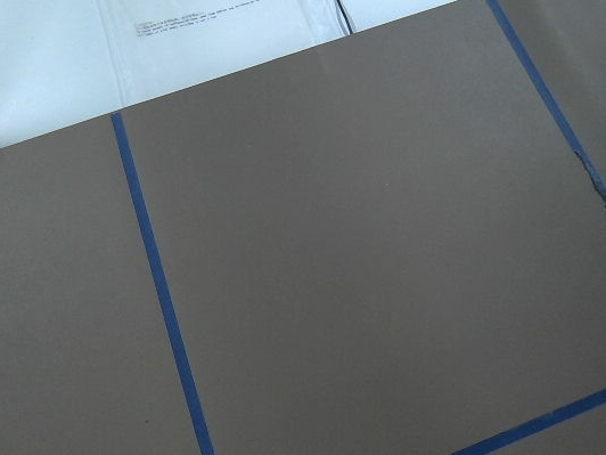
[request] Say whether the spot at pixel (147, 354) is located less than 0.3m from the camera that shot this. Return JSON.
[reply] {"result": false}
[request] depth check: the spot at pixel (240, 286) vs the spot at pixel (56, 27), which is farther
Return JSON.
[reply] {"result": "spot at pixel (56, 27)"}
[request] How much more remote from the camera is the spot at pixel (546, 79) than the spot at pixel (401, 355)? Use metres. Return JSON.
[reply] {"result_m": 0.072}
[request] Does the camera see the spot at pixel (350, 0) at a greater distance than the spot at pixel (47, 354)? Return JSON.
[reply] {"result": true}
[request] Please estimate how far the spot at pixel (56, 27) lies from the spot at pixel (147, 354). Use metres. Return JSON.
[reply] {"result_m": 0.470}
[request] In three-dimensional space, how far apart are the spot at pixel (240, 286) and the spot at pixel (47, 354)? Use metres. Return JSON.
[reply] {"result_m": 0.172}
